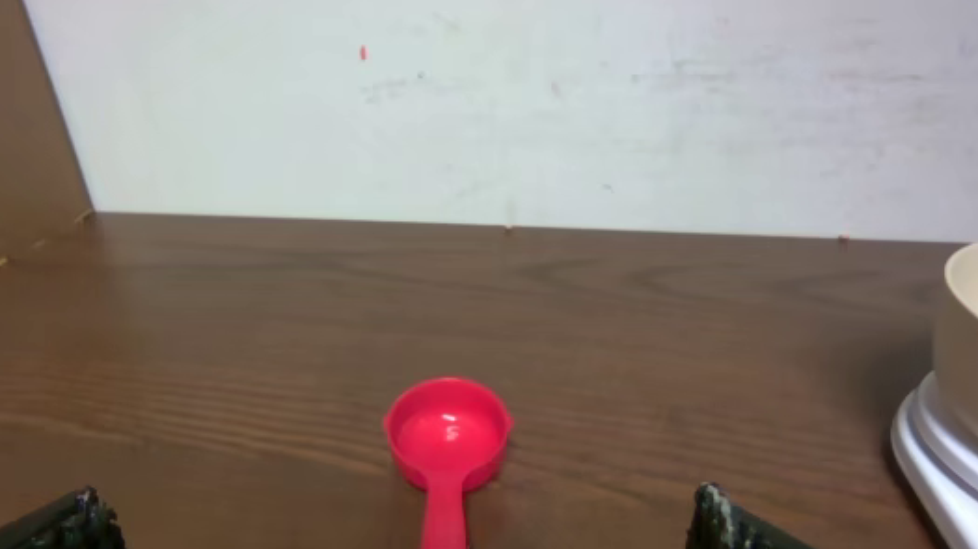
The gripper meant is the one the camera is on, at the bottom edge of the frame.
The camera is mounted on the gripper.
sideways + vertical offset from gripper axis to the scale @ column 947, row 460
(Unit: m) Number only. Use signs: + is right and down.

0.24, 0.10

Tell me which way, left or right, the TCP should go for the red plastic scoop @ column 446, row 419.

right

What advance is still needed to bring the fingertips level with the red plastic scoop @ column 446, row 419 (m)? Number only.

0.21

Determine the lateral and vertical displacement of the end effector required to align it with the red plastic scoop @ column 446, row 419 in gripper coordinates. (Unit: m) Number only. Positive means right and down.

0.02, 0.13

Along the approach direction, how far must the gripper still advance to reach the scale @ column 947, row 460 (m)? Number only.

0.14

